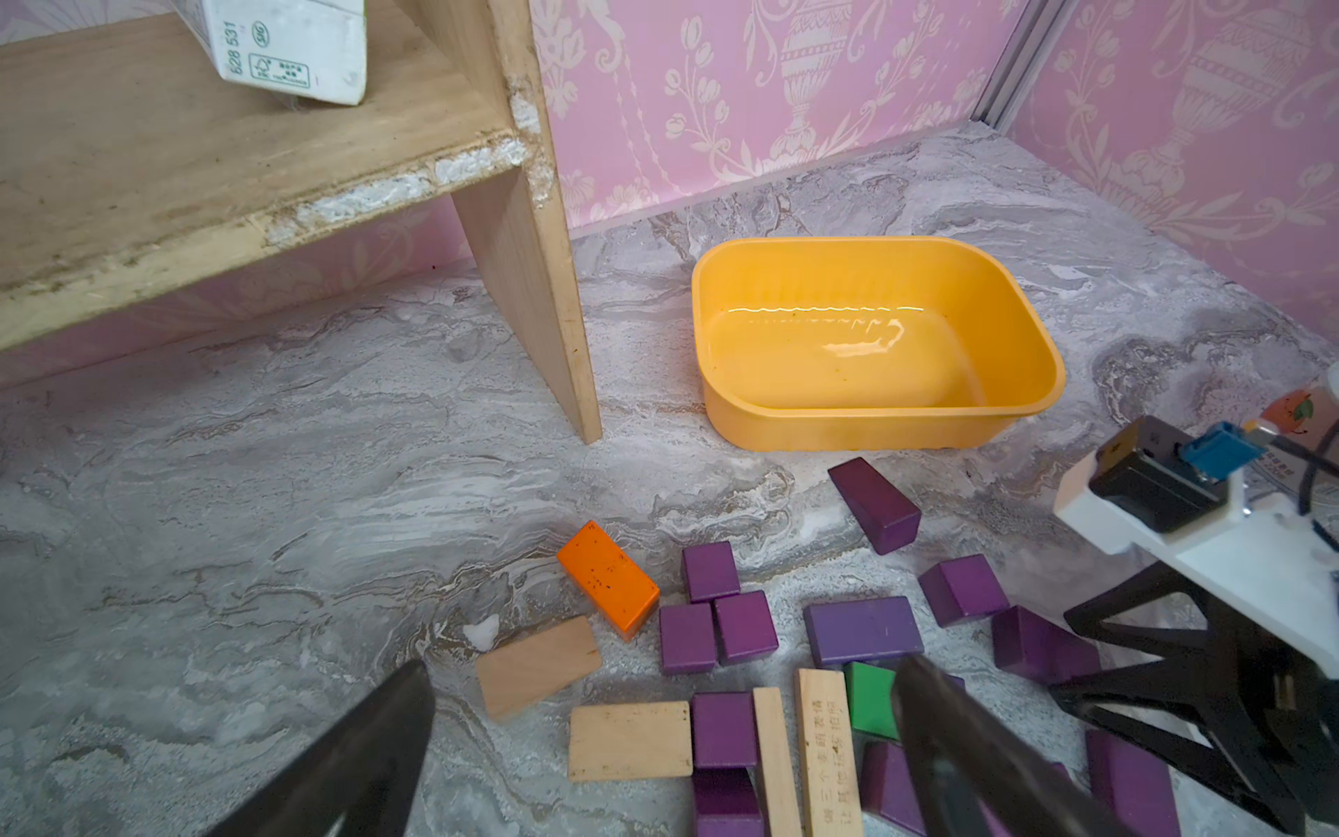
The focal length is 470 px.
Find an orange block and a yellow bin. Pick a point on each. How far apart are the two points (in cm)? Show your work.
Orange block: at (621, 588), depth: about 26.8 cm
Yellow bin: at (867, 344), depth: about 40.4 cm
Difference across the image: about 24.8 cm
Depth difference = 40.4 - 26.8 = 13.6 cm
Total distance = sqrt(difference across the image^2 + depth difference^2) = sqrt(24.8^2 + 13.6^2) = 28.3 cm
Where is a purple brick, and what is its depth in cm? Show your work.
Position in the image: (886, 513)
Edge pixels: (854, 515), (897, 489)
Apparent span = sqrt((897 - 854)^2 + (515 - 489)^2) = 50 px
Real span: about 3.3 cm
Depth = focal length * real span / apparent span = 470 * 3.3 / 50 = 31.0 cm
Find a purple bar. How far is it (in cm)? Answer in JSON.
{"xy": [964, 594], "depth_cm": 26.8}
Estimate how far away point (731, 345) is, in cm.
40.0
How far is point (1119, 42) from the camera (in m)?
0.529
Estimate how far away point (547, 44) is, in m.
0.385
